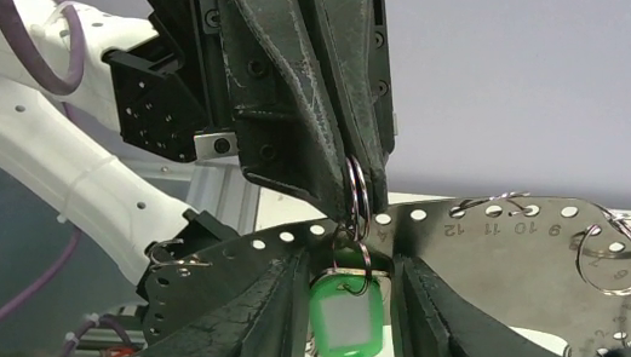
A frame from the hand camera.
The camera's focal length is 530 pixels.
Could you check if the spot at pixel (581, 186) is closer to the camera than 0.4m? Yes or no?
no
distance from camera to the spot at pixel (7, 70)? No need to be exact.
~0.37m
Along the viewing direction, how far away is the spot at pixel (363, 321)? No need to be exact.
~0.14m
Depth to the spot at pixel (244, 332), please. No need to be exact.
~0.09m
